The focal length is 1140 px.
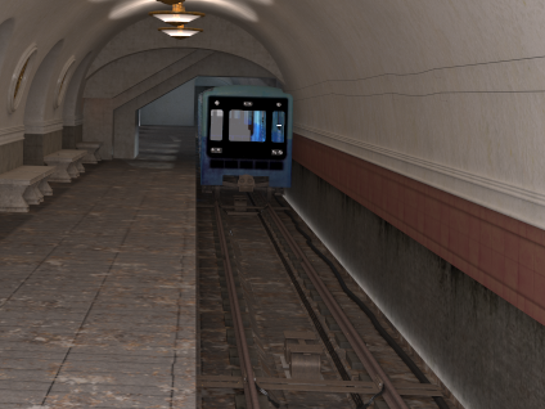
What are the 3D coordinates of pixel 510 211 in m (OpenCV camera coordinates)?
(1.85, 0.04, 9.26)

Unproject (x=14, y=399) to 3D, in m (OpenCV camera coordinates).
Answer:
(-1.55, 1.17, 6.87)

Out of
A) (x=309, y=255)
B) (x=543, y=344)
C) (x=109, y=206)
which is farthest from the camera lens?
(x=309, y=255)

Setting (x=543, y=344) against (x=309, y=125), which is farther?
(x=309, y=125)

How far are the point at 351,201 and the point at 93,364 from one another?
38.1ft

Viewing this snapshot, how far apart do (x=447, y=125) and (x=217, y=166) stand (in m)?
16.2

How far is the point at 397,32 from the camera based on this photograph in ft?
40.3

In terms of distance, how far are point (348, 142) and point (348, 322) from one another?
5146mm

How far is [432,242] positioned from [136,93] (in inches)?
779

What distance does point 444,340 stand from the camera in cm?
1215

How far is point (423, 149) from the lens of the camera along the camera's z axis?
41.5ft

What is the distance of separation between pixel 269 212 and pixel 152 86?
5755 millimetres

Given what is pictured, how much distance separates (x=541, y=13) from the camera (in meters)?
7.51

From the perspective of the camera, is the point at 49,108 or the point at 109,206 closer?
the point at 109,206

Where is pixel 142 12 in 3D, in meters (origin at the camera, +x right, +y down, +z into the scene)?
(-3.10, -4.59, 26.94)

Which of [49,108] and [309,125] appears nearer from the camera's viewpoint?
[49,108]

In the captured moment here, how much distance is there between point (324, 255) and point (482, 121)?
37.9 feet

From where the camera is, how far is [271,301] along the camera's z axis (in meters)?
17.1

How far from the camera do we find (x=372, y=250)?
665 inches

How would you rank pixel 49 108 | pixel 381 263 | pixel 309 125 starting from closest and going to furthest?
pixel 381 263 < pixel 49 108 < pixel 309 125

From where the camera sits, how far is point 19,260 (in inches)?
485

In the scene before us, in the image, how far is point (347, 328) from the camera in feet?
45.8

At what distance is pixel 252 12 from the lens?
23.7 metres
